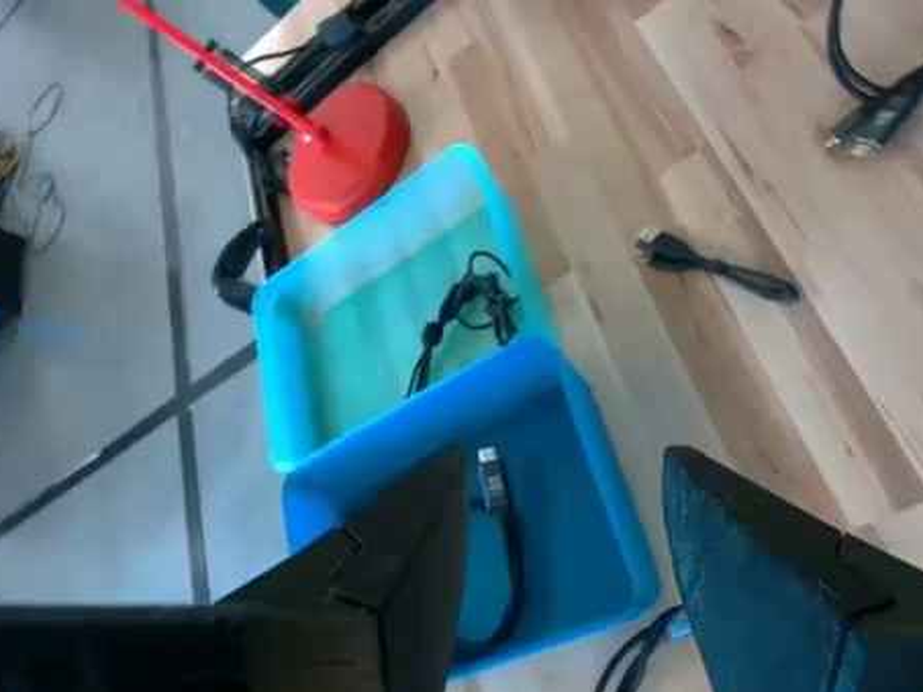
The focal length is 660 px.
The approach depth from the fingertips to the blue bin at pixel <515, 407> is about 14.6 in.
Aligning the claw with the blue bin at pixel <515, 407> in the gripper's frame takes 0.4 in left and 5.6 in down.
